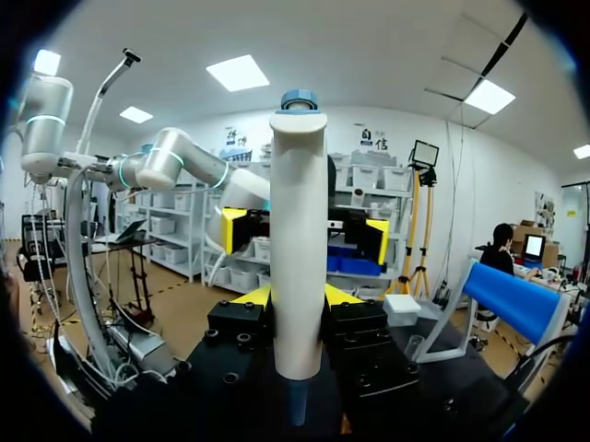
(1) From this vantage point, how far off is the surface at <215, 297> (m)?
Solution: 1.98 m.
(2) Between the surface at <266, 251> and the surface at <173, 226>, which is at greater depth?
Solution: the surface at <173, 226>
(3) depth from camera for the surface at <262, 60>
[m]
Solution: I'd say 1.54 m.
